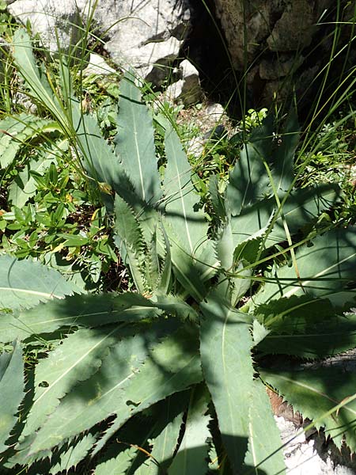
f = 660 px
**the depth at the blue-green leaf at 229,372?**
793 millimeters

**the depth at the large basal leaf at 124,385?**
845 millimeters

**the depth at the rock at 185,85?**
1374 millimeters

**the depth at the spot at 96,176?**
1060 millimeters

